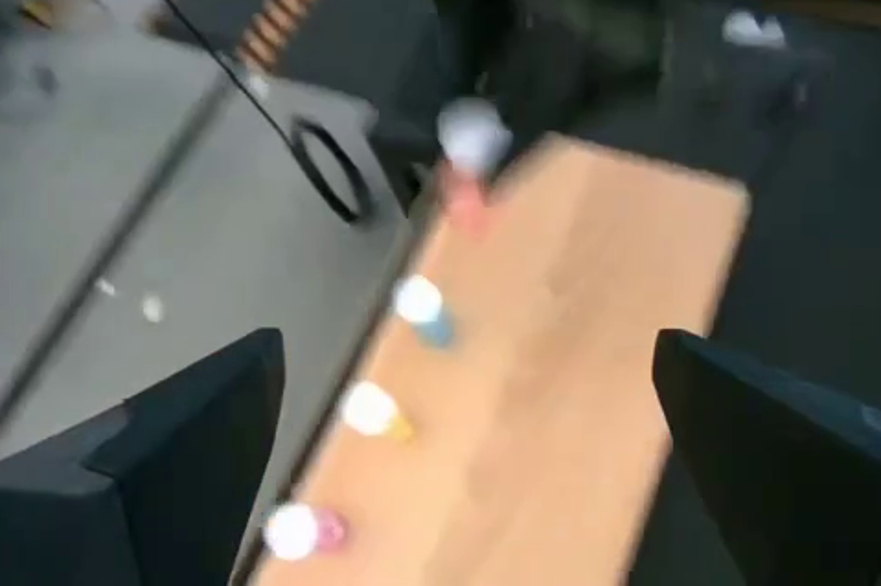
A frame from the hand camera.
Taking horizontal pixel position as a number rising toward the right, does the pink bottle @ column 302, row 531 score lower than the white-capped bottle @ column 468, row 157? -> yes
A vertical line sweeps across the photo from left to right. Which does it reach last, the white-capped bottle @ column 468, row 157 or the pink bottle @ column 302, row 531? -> the white-capped bottle
